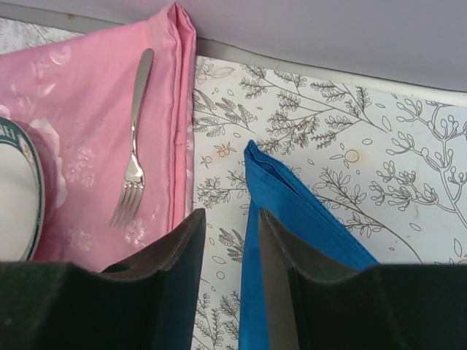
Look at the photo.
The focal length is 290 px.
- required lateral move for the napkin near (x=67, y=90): left
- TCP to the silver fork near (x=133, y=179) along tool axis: 7.8 centimeters
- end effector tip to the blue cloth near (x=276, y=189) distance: 6.2 centimeters
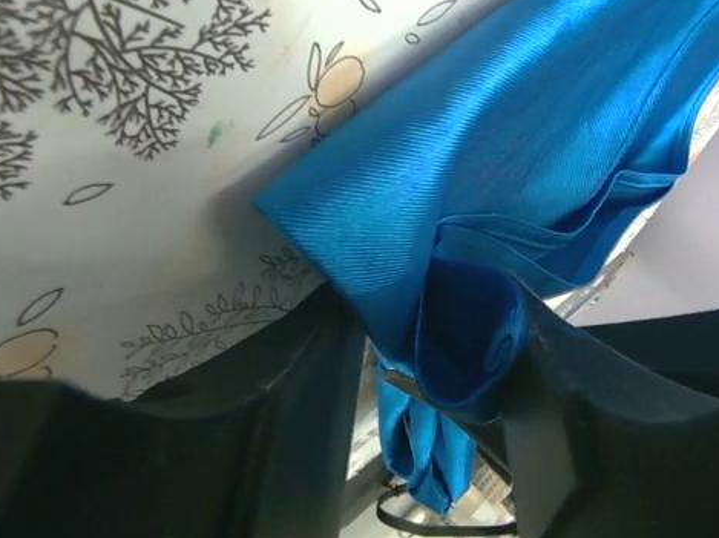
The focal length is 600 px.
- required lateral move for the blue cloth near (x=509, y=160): right
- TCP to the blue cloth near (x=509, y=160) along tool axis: 3.1 centimeters
